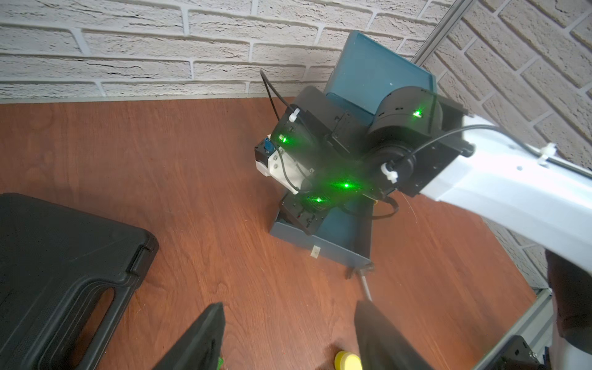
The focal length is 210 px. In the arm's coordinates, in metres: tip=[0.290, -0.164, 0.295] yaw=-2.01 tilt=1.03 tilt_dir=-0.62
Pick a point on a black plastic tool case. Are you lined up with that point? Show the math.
Black plastic tool case: pixel (71, 253)
Going straight down, the gripper lands at: (241, 316)
Gap right in the image ≈ -0.219 m
Gap up in the image ≈ 0.063 m
Image right, in the arm's axes = (cos(yaw), sin(yaw)) = (cos(-2.01), sin(-2.01)) = (-0.425, -0.905)
Image up, in the arm's axes = (-sin(yaw), cos(yaw)) = (0.905, -0.425)
Move = gap right * image right + gap up * image up = -0.219 * (-0.425, -0.905) + 0.063 * (0.905, -0.425) = (0.150, 0.171) m
New position = tip + move = (0.290, -0.164) + (0.150, 0.171) = (0.440, 0.007) m
Length of the move = sqrt(0.150^2 + 0.171^2) = 0.227 m
Lined up (within 0.02 m)? 0.227 >= 0.02, so no
